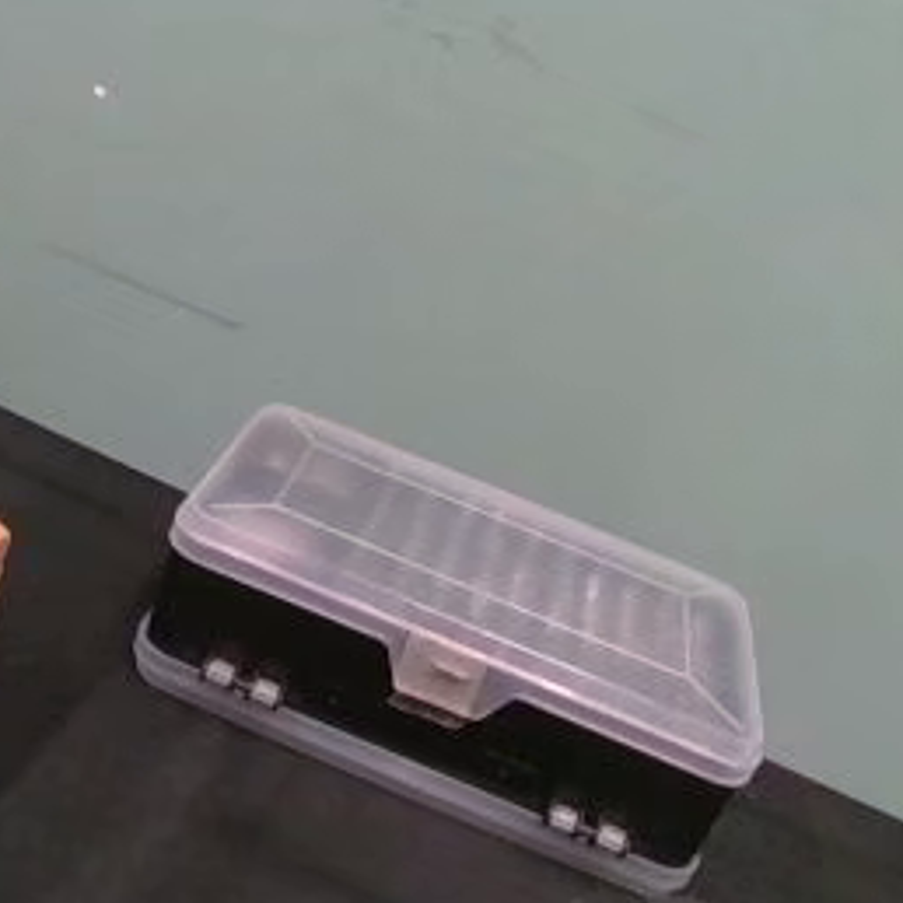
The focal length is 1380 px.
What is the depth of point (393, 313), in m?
0.69
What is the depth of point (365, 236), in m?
0.69
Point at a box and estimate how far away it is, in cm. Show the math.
Location: (369, 603)
Endpoints: (171, 528), (754, 767)
Span in the image = √((754 − 171)² + (767 − 528)²) = 630 px
Actual span ≈ 15.1 cm
Depth = focal length × actual span ÷ span in the image = 1380 × 15.1 ÷ 630 = 33.1 cm
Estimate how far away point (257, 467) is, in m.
0.38
